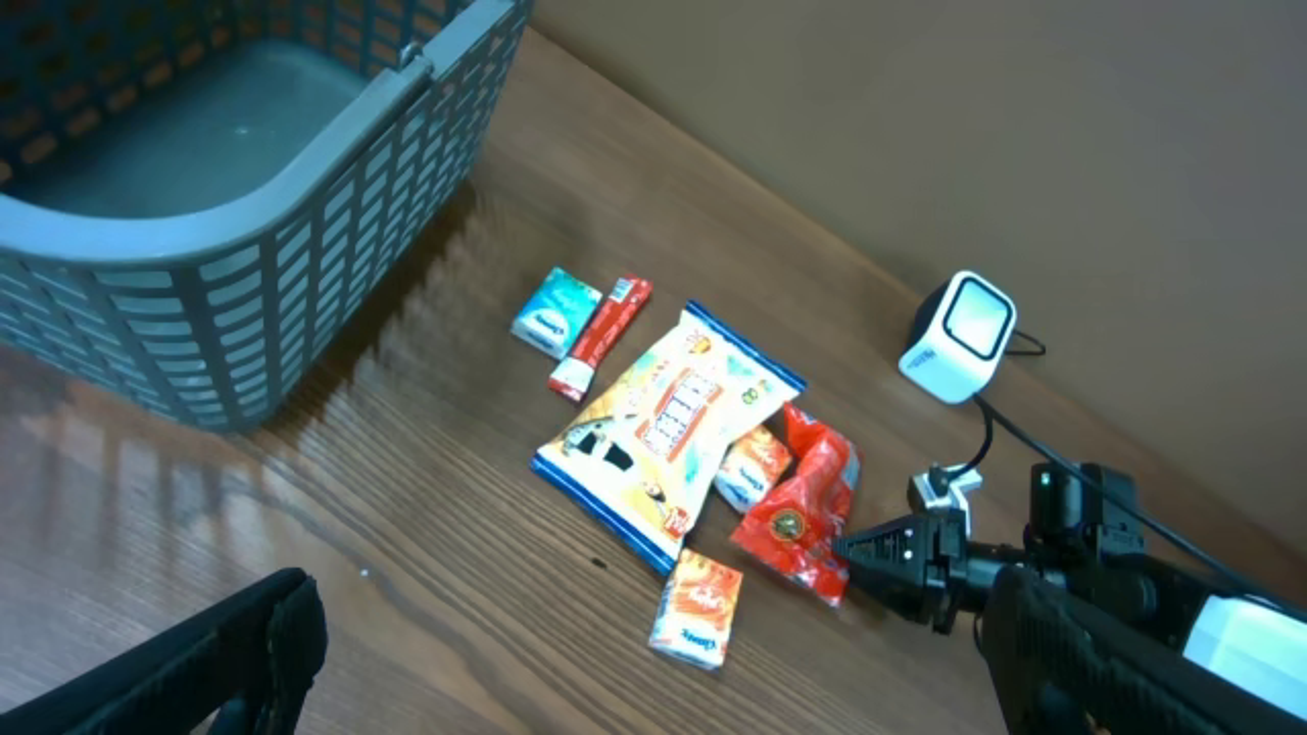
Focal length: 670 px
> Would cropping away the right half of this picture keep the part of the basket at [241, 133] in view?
yes
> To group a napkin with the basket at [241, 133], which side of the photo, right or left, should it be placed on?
left
